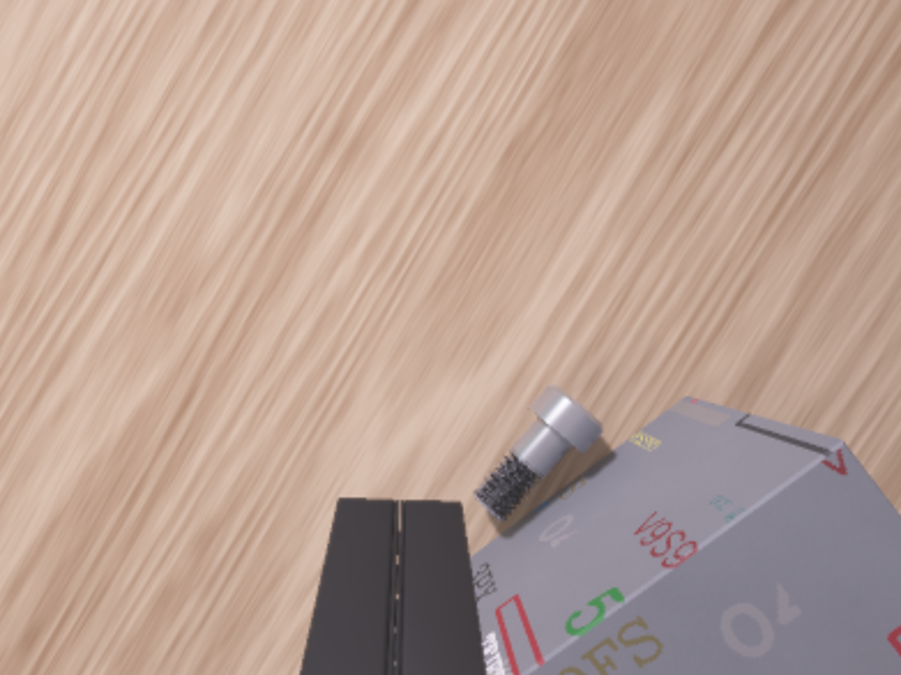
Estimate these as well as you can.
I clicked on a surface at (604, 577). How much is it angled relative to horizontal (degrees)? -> 90
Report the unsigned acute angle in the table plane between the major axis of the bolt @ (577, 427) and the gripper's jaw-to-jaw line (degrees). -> 51
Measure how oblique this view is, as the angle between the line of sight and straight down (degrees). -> 3
